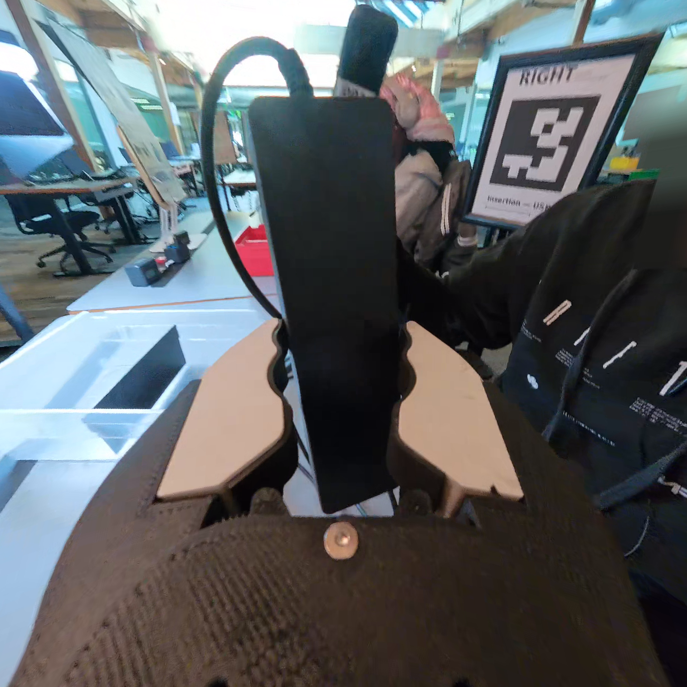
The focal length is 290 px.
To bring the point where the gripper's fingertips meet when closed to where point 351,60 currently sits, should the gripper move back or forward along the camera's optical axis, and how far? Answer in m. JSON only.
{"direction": "forward", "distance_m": 0.116}

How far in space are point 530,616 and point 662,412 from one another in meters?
0.315

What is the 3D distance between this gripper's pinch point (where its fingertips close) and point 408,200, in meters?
1.021

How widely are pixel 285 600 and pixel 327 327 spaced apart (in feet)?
0.282

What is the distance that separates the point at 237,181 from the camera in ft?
8.275

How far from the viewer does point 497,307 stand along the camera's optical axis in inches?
17.06

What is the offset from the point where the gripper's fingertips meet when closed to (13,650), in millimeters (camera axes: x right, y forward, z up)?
(-256, 80, -248)

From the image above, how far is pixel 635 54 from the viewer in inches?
17.81

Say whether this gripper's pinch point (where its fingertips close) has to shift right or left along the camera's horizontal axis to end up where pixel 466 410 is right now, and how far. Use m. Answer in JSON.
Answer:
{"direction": "right", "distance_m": 0.035}

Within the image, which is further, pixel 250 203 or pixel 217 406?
pixel 250 203

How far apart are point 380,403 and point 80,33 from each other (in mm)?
8088

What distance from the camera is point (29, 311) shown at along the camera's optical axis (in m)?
2.221

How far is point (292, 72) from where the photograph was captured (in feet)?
0.294

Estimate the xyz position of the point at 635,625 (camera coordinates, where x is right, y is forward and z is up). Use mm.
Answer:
(45, 44, -43)

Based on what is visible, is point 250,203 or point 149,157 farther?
point 250,203

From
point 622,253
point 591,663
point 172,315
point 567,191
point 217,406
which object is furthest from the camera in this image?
point 567,191

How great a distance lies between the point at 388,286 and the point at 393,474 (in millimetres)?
69

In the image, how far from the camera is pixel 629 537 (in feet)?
0.829

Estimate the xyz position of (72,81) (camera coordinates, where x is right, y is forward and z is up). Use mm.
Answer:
(-4149, 4418, 4023)

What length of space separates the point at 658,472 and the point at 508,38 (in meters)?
7.374

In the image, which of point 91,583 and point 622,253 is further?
point 622,253

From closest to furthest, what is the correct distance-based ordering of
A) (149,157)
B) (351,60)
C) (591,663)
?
(591,663) < (351,60) < (149,157)

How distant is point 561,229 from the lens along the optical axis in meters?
0.348

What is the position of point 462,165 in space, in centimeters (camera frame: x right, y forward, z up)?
(40.3, 97.4, 60.0)

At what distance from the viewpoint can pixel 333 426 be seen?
134mm

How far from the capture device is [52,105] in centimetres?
379.7

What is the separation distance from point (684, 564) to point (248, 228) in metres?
1.035
